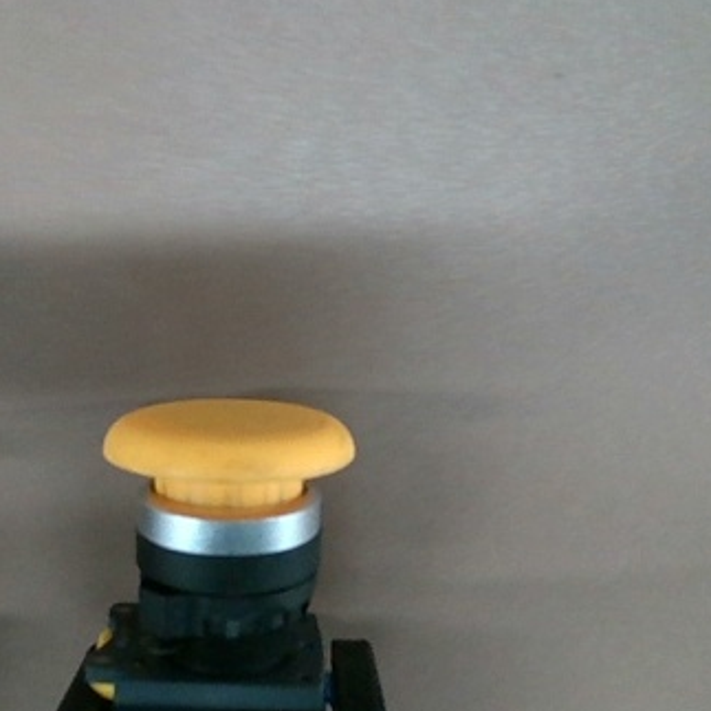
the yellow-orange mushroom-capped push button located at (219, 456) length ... 39 mm
